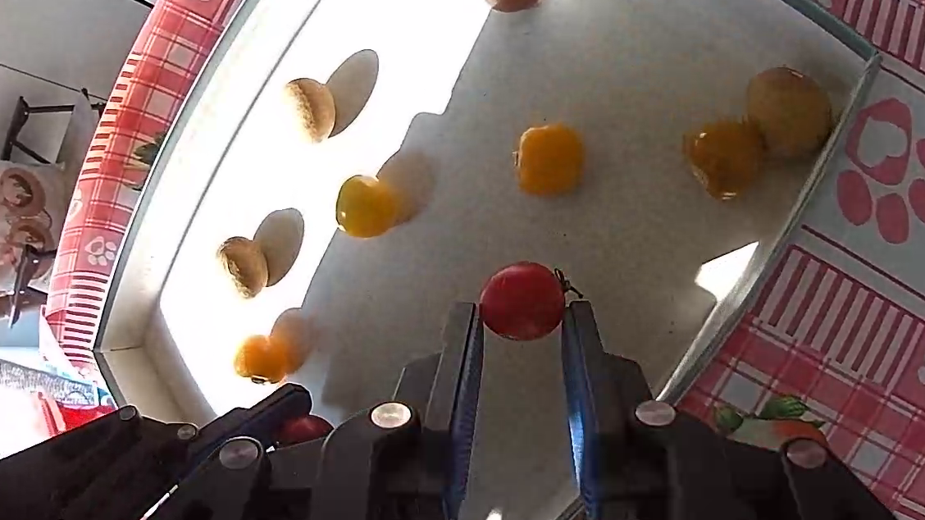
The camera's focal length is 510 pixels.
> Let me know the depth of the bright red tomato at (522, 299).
4.6 in
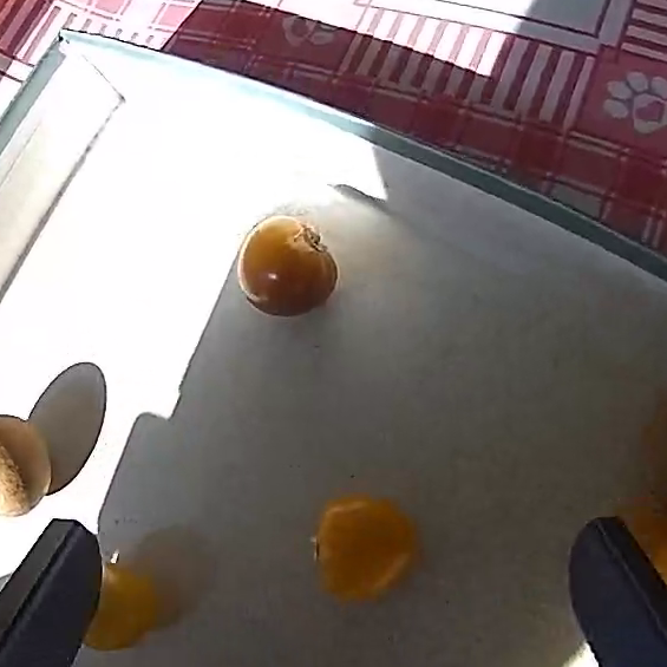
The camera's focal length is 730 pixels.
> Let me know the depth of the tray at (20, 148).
7.5 in
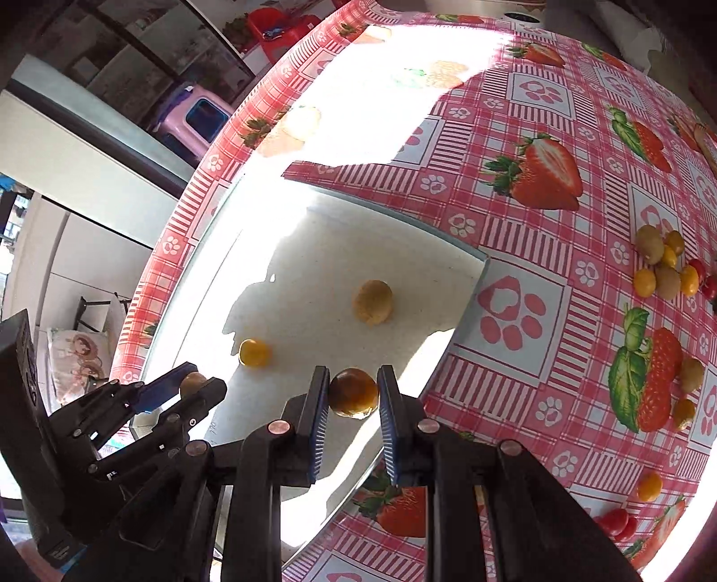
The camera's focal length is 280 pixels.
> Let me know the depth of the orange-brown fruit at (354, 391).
4.6 in
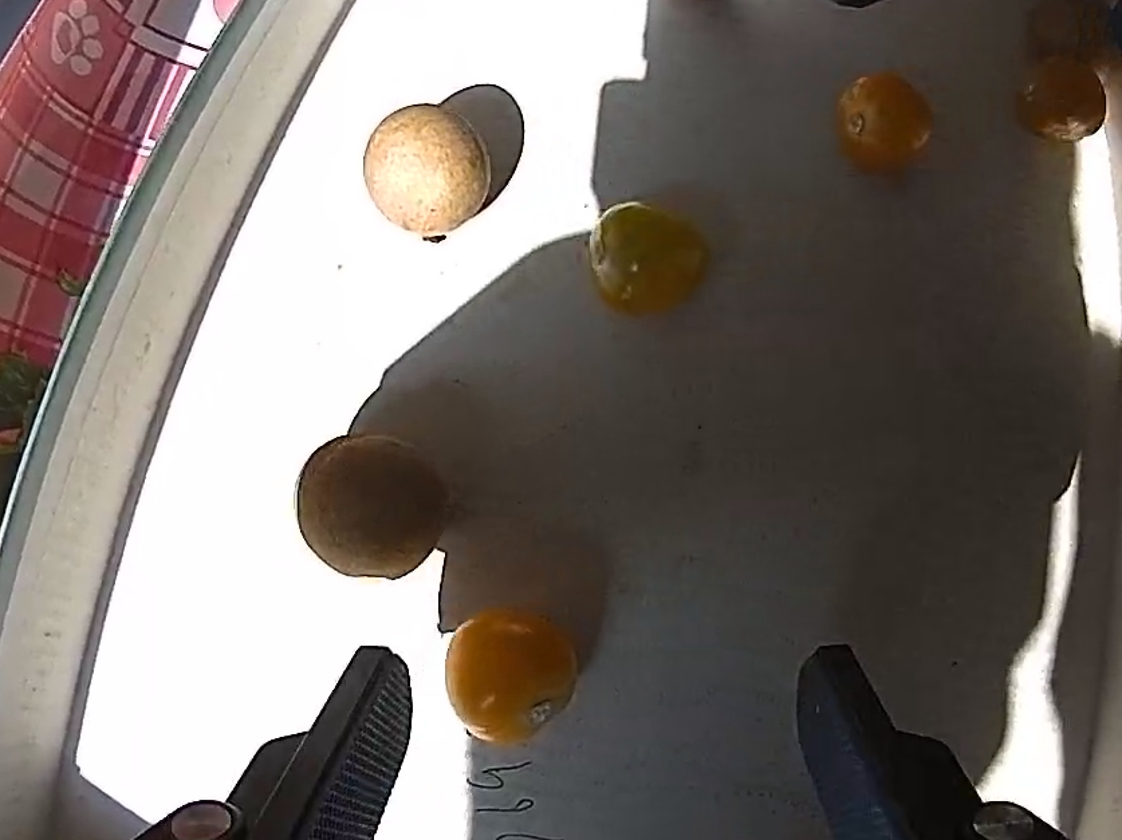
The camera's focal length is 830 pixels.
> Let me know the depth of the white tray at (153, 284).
5.8 in
